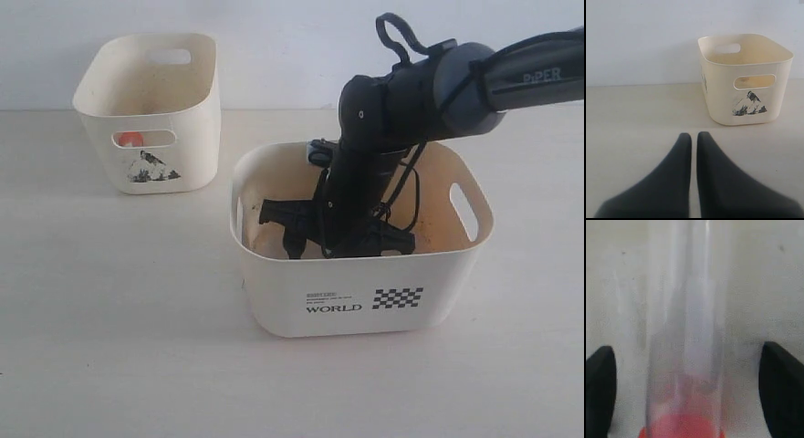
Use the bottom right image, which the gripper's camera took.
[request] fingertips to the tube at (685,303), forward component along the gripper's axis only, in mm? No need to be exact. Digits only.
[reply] 10
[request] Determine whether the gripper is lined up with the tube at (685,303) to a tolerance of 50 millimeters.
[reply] yes
